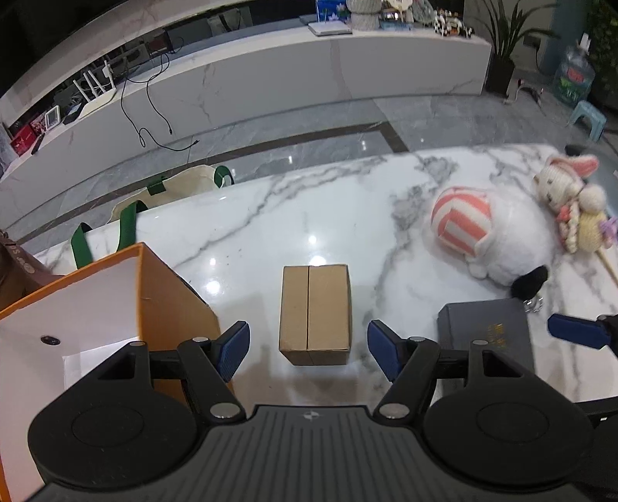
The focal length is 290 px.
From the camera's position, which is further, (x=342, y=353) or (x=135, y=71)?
(x=135, y=71)

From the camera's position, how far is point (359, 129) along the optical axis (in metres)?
0.992

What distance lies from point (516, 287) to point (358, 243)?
0.149 m

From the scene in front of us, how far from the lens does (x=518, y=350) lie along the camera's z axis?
0.546 ft

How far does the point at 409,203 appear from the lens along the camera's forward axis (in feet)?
0.933

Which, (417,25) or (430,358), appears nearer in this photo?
(430,358)

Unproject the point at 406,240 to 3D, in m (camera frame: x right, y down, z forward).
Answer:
(0.091, -0.017, 0.263)

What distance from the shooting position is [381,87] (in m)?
1.061

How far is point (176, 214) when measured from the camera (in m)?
0.313

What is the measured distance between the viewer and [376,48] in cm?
89.9

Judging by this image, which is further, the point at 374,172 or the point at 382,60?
the point at 382,60

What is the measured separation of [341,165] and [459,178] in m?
0.141

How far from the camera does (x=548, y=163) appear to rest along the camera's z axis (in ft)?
0.793

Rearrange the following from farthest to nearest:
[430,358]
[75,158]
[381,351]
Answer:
[75,158] → [381,351] → [430,358]

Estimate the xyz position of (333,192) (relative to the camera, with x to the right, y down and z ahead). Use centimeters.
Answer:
(2.4, -7.0, 30.2)

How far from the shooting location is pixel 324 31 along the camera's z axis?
2.861 ft

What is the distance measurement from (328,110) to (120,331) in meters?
1.119

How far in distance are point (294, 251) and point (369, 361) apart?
121 mm

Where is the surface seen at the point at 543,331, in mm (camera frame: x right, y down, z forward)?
(219, 69, 199)

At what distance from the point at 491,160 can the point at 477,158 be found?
0.022 metres

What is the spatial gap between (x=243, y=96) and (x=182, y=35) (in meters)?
0.537

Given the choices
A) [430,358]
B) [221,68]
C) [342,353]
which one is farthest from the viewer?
[221,68]

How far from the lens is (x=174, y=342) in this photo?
0.475ft
